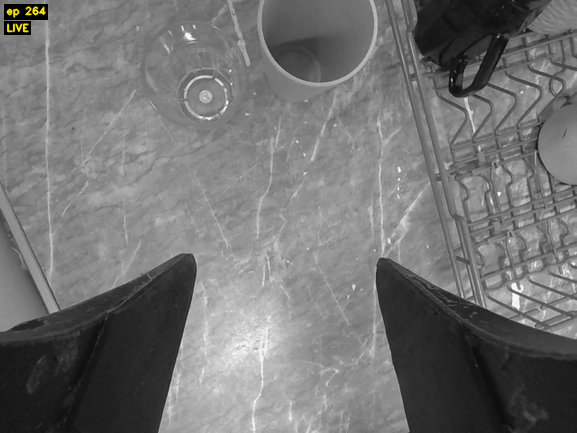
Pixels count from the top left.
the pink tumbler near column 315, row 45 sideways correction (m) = 0.024 to the right
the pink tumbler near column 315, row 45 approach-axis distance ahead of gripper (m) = 0.280
